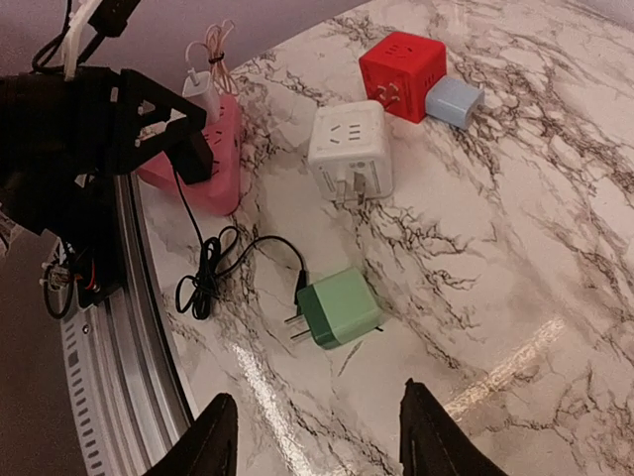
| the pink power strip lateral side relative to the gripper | left |
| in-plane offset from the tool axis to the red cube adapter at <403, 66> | right by 0.079m, then up by 0.102m |
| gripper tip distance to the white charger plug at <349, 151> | 0.175m |
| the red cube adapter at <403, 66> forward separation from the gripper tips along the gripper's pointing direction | 0.228m |
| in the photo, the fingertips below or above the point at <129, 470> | above |
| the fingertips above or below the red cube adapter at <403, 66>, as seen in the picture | below |
